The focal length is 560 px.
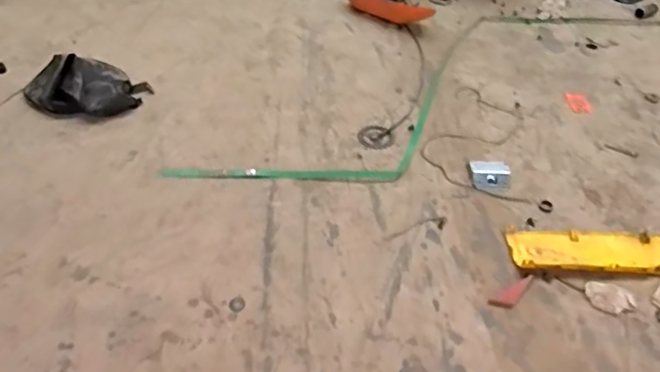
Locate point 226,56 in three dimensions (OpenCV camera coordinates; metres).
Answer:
(-0.296, -0.372, 1.562)

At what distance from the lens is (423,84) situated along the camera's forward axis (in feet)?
4.93

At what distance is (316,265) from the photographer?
1061 mm

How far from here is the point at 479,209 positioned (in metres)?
1.19

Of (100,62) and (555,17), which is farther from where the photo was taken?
(555,17)

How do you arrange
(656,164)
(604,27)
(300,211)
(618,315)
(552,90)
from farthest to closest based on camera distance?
(604,27) > (552,90) > (656,164) > (300,211) > (618,315)

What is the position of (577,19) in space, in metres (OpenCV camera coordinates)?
(0.797, -0.540, 1.803)

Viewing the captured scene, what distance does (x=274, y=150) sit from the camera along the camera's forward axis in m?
1.29

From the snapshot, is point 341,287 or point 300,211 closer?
point 341,287

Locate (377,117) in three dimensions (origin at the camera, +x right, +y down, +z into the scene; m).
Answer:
(0.117, -0.174, 1.398)

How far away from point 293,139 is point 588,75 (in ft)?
2.84

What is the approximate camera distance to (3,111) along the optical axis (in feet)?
4.31

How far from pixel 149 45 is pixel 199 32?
0.16 m

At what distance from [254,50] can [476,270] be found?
90.1 cm

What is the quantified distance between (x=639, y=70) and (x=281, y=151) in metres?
1.04

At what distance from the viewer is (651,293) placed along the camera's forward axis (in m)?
1.05

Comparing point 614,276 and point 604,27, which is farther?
point 604,27

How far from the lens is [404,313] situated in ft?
3.26

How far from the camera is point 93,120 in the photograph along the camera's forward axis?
132.1 cm

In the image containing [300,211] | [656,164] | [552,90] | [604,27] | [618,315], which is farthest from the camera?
[604,27]

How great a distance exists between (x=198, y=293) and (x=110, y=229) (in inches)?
9.43

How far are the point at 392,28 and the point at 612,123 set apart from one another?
0.68 m

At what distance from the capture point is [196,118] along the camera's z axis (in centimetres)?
134.3
